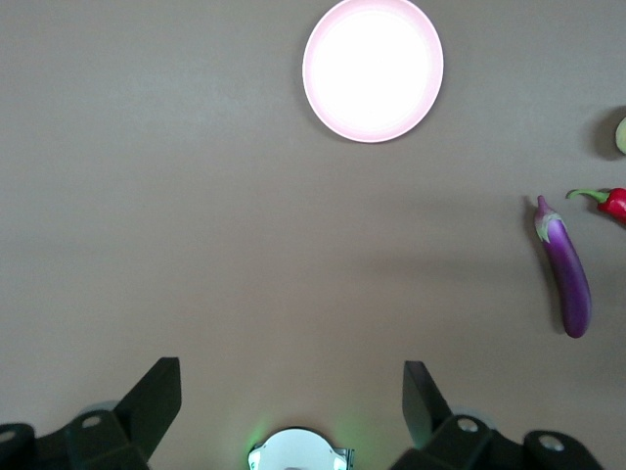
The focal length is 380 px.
pixel of the pink plate = [373, 70]
distance between the spot at [293, 322] and the spot at [342, 20] = 47.6 cm.
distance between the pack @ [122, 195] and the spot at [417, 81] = Not in this picture.
excess range of the spot at [36, 394] relative to the spot at [245, 76] = 14.9 cm.
